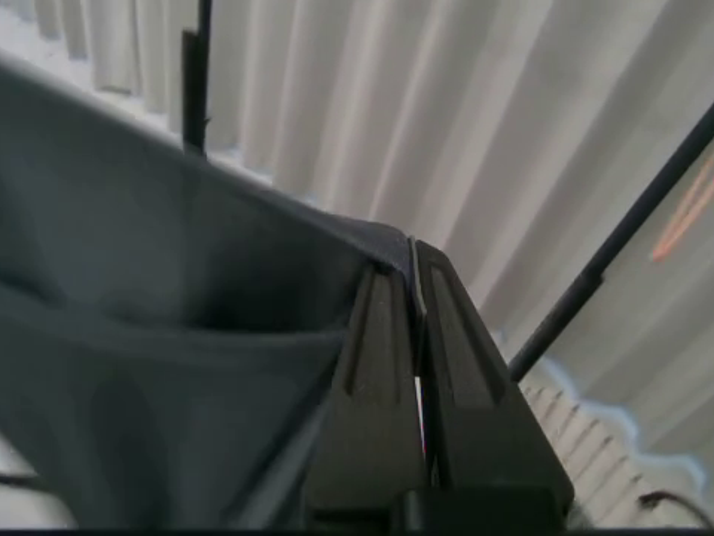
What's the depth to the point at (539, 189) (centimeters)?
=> Approximately 121.2 cm.
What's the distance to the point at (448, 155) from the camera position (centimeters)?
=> 135.6 cm.
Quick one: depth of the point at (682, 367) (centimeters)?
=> Its depth is about 120.6 cm.
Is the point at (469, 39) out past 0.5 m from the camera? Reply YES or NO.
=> YES
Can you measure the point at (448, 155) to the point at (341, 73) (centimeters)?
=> ~41.3 cm
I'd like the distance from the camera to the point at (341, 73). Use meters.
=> That's 1.439 m.
